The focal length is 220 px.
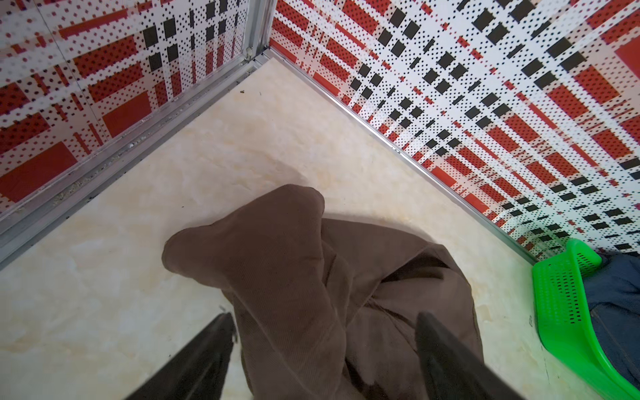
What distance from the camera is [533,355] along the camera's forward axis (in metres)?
0.44

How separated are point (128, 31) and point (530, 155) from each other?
0.69 m

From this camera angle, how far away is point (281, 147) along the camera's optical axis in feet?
1.24

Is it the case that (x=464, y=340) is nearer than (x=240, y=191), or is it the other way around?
(x=240, y=191)

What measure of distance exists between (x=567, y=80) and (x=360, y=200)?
372mm

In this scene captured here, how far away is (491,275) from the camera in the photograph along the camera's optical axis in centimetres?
48.0

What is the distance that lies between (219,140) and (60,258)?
20.3cm

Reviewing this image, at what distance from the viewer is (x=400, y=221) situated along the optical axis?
1.404 ft

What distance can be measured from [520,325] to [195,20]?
77.3 cm

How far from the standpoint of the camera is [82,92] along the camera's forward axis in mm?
245

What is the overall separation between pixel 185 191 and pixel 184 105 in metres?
0.19

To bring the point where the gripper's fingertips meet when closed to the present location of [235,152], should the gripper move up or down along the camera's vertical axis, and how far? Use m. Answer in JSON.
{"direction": "up", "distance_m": 0.113}

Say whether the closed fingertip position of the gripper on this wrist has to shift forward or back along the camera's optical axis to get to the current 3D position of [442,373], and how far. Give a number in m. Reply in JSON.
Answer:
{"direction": "back", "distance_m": 0.019}

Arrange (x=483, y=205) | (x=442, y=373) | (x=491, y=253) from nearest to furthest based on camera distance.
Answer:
(x=442, y=373)
(x=491, y=253)
(x=483, y=205)

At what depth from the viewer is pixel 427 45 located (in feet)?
1.30

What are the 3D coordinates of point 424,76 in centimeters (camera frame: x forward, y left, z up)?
(43.5, -19.4, 22.0)

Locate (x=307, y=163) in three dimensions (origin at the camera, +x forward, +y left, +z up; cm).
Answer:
(38.7, 2.7, 5.6)

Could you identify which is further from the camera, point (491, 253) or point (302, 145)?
point (491, 253)

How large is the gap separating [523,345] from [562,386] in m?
0.11

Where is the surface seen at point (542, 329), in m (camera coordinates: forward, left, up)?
(0.464, -0.453, -0.255)

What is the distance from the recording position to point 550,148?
0.44 metres

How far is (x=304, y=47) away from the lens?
476 mm

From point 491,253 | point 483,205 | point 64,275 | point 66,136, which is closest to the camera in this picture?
point 64,275

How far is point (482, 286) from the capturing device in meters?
0.46

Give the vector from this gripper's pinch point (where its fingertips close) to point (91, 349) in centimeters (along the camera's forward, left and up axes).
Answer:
(10.3, 20.6, -7.5)

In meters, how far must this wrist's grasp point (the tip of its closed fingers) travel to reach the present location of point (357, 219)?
0.30

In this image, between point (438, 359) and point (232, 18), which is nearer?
point (438, 359)
